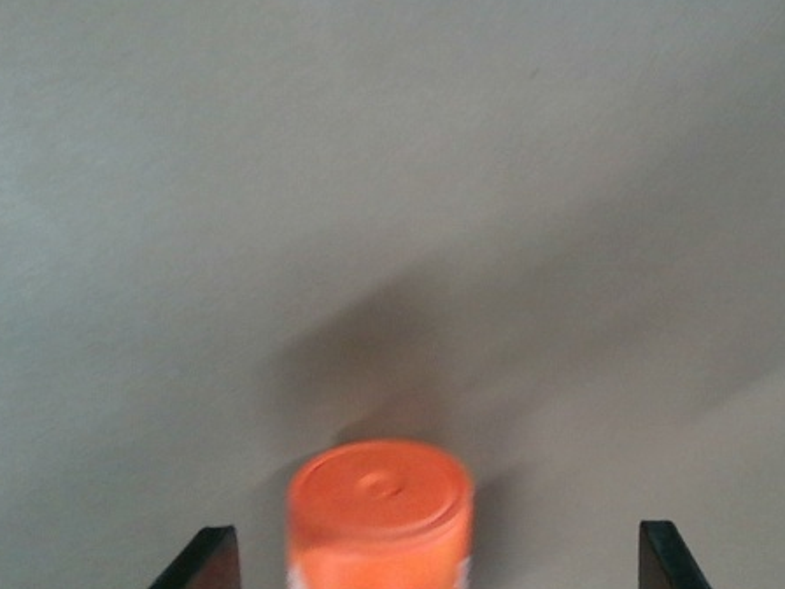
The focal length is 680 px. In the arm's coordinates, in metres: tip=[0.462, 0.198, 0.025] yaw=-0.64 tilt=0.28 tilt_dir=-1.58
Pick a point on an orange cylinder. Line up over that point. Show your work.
Orange cylinder: pixel (379, 565)
Going straight down, the gripper lands at: (442, 539)
Offset right in the image: about -0.016 m
Offset up in the image: about -0.001 m
Image right, in the arm's axes = (cos(yaw), sin(yaw)) = (cos(-0.64), sin(-0.64)) = (0.802, -0.597)
Image up, in the arm's axes = (-sin(yaw), cos(yaw)) = (0.597, 0.802)
Move = offset right * image right + offset up * image up = -0.016 * (0.802, -0.597) + (-0.001) * (0.597, 0.802) = (-0.013, 0.009) m
Target = tip + move = (0.462, 0.198) + (-0.013, 0.009) = (0.449, 0.207) m
Length of the move = sqrt((-0.013)^2 + 0.009^2) = 0.016 m
Lined up already (within 0.02 m)? 0.016 < 0.02, so yes
